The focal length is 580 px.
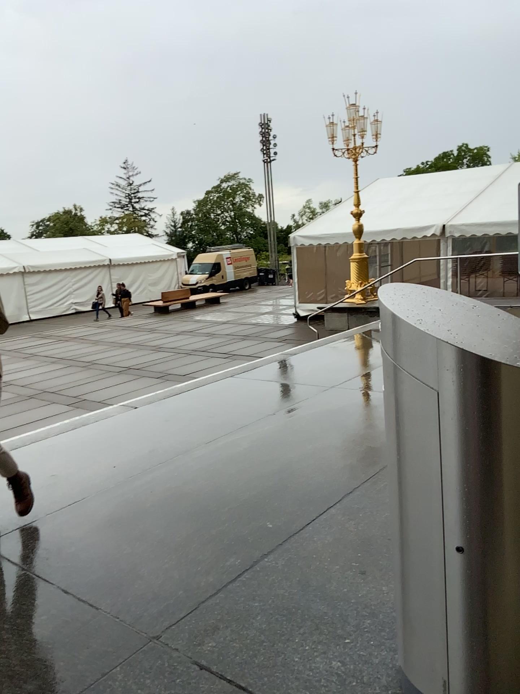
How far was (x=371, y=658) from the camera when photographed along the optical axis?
1985 millimetres

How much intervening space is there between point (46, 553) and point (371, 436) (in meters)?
2.27

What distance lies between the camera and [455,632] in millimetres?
1572

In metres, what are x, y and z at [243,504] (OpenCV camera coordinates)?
(-0.10, 0.90, 3.25)

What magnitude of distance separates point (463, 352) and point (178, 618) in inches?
63.0

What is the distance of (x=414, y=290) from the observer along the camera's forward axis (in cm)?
180

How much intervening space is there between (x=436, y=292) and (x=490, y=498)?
0.65 meters

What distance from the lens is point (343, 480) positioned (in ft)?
11.3

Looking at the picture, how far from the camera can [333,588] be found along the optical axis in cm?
239

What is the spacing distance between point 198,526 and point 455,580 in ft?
5.74

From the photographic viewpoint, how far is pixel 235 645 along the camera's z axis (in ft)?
6.90

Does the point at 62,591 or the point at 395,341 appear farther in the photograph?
the point at 62,591

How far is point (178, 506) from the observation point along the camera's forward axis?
3.27 metres

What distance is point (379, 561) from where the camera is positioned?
8.41ft

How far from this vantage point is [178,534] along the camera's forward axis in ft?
9.73

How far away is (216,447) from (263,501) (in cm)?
93

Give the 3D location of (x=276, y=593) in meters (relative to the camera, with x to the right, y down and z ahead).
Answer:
(0.06, 1.03, 2.39)

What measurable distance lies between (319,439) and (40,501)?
190 centimetres

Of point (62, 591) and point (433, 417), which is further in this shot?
point (62, 591)

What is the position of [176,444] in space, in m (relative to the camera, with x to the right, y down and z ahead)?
(-0.61, 0.72, 4.16)
